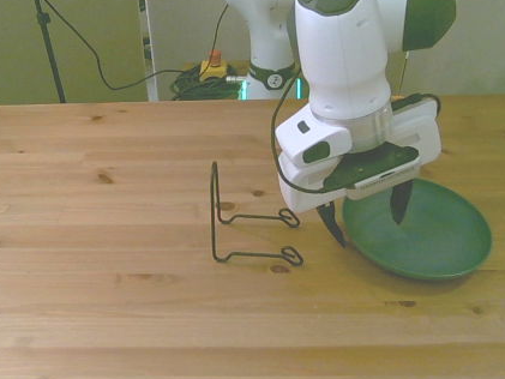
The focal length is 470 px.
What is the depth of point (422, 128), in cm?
53.9
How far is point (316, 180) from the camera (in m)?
0.55
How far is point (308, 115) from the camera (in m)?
0.54
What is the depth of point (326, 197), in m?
0.56
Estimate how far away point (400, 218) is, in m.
0.62
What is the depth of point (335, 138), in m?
0.50
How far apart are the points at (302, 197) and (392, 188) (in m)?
0.14
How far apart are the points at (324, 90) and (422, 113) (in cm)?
13.9
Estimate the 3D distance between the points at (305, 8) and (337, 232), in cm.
30.5
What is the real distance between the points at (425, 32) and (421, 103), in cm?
8.4
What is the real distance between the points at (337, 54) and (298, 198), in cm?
18.8
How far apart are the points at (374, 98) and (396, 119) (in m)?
0.08
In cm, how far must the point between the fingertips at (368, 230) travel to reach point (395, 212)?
4.3
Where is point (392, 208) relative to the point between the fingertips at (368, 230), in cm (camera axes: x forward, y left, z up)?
-0.4, -3.1, 3.2
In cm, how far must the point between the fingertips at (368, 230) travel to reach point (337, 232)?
5.7
